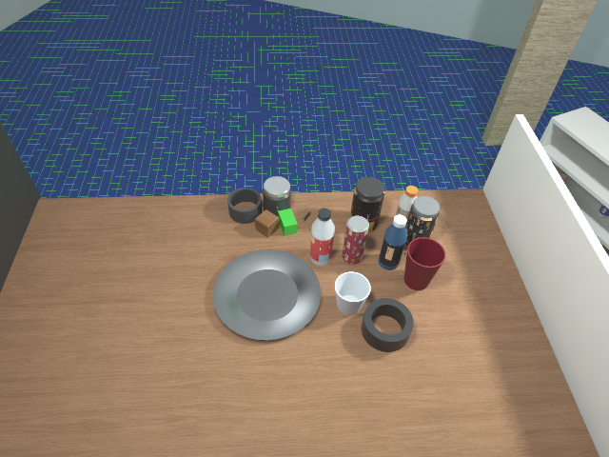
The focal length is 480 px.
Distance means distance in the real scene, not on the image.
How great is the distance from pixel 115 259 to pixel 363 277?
622 mm

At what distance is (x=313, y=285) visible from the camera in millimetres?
1167

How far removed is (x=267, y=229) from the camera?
1.251m

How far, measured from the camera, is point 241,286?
116.9cm

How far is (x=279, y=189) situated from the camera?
1.259m

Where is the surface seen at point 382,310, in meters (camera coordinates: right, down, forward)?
(0.180, 0.191, 1.116)

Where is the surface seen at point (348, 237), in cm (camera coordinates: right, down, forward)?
(10.6, 2.2, 115.7)

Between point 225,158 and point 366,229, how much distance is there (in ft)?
5.998

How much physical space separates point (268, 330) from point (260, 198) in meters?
0.384

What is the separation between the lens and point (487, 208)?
4.516 feet

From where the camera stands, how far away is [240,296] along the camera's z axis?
45.26 inches

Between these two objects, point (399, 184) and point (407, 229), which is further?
point (399, 184)

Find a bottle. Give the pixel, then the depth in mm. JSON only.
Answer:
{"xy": [322, 238], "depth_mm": 1142}

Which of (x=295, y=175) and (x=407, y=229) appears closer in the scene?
(x=407, y=229)

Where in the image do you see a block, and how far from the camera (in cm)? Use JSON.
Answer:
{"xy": [287, 222], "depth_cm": 126.4}

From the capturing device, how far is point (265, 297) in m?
1.150

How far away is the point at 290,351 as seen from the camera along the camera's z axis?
3.493 feet

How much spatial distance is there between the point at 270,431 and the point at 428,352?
1.267 ft
